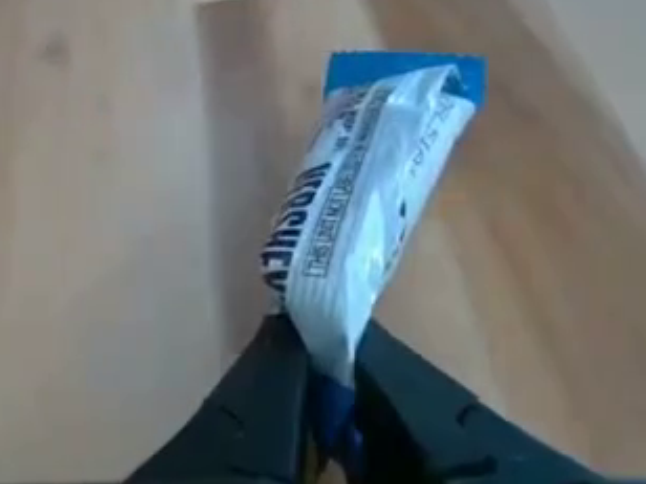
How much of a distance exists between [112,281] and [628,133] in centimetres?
11.0

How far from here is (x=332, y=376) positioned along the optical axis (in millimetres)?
93

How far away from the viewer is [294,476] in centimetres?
6.1

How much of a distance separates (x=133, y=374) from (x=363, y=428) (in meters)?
0.052

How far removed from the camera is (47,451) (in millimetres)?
112

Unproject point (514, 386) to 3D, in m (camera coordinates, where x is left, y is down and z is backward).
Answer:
(-0.031, 0.024, -0.116)

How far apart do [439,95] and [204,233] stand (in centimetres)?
5.4

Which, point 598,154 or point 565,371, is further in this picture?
point 598,154

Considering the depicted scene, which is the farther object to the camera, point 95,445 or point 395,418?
point 95,445

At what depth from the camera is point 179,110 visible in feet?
0.517

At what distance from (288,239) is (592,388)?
0.056 metres

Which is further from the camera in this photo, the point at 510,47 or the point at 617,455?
the point at 510,47

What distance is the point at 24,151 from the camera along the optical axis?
0.153 m

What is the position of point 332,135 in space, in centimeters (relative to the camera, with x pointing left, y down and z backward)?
(-0.1, -1.7, -11.1)

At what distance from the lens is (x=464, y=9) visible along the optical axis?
0.173m

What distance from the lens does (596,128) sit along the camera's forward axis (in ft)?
0.484

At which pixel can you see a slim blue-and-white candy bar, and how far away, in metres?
[370,195], 0.102 metres

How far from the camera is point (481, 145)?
0.146 m
